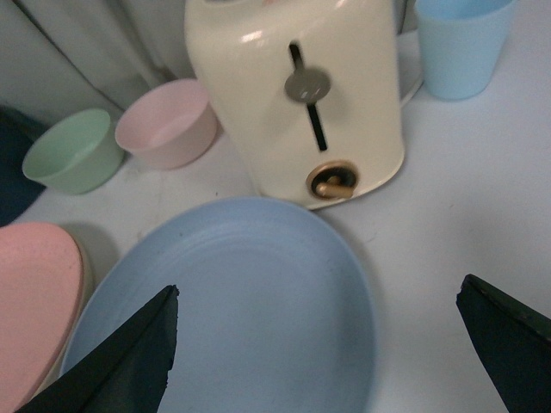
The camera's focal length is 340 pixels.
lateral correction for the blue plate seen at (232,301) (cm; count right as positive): -4.1
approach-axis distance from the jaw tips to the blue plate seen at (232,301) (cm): 11.7
